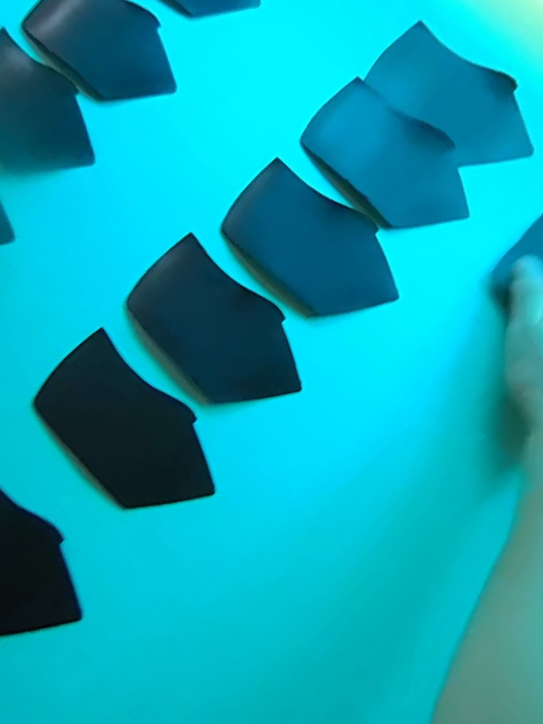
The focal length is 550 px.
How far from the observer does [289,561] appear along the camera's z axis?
354 mm

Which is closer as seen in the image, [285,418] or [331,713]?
[331,713]

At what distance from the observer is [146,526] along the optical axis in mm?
363

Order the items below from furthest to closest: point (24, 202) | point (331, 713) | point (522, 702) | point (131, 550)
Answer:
point (24, 202) > point (131, 550) > point (331, 713) > point (522, 702)

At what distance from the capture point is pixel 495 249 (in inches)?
16.02

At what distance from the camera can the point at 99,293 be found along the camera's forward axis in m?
0.388

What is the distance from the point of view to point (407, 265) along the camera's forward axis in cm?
40.1

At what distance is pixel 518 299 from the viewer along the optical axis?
0.375 metres

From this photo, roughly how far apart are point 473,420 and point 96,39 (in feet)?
1.302

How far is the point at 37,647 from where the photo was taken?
34.4 centimetres

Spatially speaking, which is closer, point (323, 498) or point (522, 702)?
point (522, 702)

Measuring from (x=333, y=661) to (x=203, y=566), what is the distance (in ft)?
0.312

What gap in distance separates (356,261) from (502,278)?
0.103 meters

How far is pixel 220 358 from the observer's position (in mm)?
386

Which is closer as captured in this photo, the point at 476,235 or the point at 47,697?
the point at 47,697

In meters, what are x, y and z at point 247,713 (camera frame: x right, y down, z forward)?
(-0.014, 0.202, 0.320)

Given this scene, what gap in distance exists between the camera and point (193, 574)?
1.168 ft

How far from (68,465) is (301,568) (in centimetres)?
16.7

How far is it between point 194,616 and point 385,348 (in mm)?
217

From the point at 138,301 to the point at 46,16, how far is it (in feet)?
0.827

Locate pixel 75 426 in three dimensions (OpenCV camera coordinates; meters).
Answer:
(-0.133, 0.044, 0.369)

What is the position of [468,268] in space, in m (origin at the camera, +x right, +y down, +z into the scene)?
(0.141, -0.068, 0.404)

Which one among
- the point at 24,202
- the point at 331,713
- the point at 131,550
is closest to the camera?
the point at 331,713
